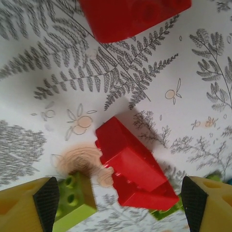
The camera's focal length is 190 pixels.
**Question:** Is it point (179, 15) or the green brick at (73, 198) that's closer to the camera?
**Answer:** Point (179, 15) is in front.

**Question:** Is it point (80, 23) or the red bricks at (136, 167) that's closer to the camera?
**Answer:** Point (80, 23) is in front.

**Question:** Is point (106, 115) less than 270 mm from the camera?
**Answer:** yes

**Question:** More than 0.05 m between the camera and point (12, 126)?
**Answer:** yes

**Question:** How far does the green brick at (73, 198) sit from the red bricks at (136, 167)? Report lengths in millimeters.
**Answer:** Somewhere around 58 mm.

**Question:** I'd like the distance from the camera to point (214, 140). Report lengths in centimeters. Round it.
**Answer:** 20 cm.

